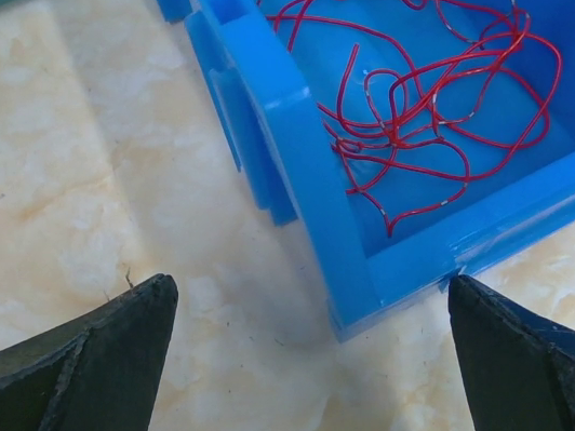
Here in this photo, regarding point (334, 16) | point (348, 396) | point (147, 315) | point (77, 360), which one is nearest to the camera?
point (77, 360)

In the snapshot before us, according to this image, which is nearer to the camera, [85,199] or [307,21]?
[85,199]

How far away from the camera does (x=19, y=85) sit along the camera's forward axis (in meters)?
0.254

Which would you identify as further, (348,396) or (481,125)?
(481,125)

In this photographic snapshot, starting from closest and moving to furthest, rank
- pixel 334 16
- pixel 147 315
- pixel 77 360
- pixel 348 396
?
pixel 77 360 → pixel 147 315 → pixel 348 396 → pixel 334 16

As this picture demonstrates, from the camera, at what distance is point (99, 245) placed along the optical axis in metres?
0.210

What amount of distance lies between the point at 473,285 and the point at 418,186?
8.2 centimetres

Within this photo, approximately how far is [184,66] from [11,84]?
94mm

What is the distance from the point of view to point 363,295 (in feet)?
0.406

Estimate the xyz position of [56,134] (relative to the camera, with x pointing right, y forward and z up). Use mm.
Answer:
(-115, 239, 40)

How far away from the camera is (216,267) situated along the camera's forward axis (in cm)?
20.0

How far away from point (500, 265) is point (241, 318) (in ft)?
0.357

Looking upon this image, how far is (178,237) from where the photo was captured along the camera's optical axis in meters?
0.208

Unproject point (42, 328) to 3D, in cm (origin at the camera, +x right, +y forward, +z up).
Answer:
(-10.2, 19.6, -4.7)

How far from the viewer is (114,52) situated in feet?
0.847

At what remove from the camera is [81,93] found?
0.248 metres

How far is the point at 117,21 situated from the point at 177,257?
0.150 meters

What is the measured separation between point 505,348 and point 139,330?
0.292 feet

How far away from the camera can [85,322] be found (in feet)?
0.344

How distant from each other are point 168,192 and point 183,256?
0.107 ft

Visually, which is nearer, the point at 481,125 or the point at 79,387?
the point at 79,387

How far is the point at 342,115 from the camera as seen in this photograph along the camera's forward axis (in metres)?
0.222

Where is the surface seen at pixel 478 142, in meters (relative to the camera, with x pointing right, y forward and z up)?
(0.087, 0.210, 0.034)
